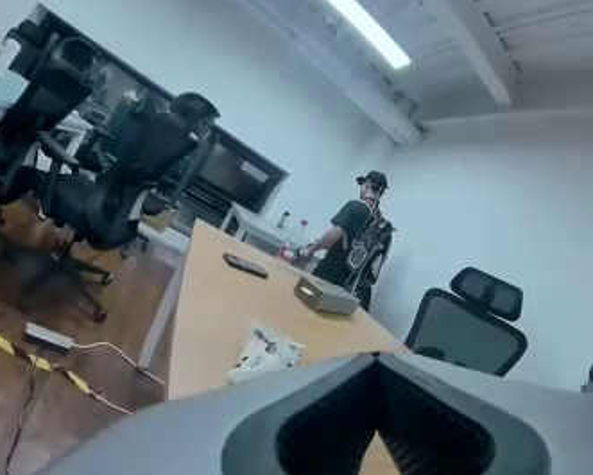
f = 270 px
* **pixel (486, 348) vs pixel (151, 54) closest:** pixel (486, 348)
* **pixel (323, 194) depth (from camera) (feet):** 11
* **pixel (366, 264) depth (from camera) (feet):** 6
* **3D dist pixel (149, 248) to pixel (323, 194) (feet):** 7
* **distance from camera to pixel (583, 52) (feet):** 3
* **dist pixel (486, 348) to pixel (583, 52) (feet):** 7
